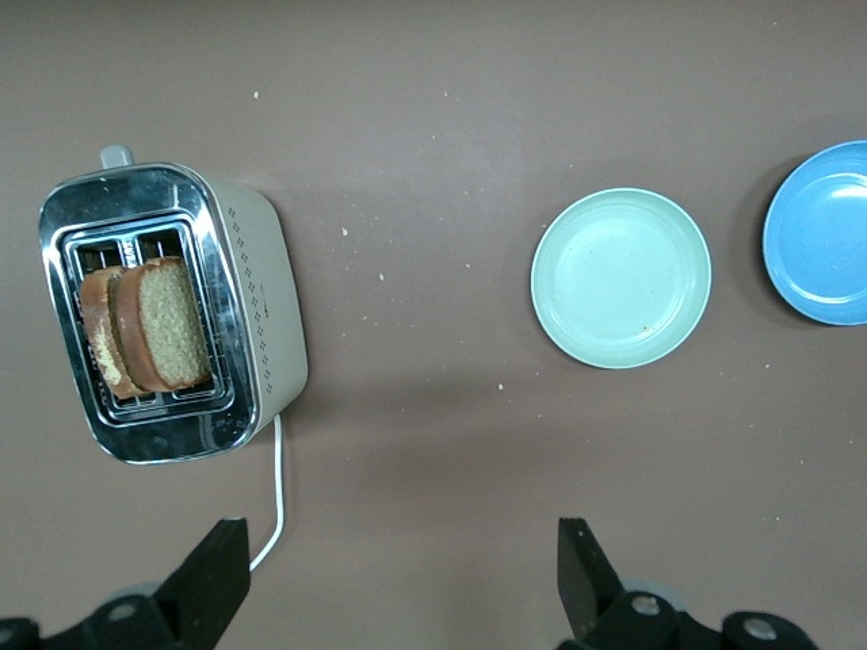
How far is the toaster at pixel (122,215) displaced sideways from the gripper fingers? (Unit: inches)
9.6 in to the left
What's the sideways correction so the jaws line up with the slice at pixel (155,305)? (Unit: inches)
8.2 in to the left
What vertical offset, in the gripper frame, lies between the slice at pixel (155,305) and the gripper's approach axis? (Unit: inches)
2.4 in up
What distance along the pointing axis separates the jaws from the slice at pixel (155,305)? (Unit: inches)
9.6 in
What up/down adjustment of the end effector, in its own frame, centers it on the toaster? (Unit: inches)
5.2 in up
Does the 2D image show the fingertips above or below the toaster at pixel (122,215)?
below
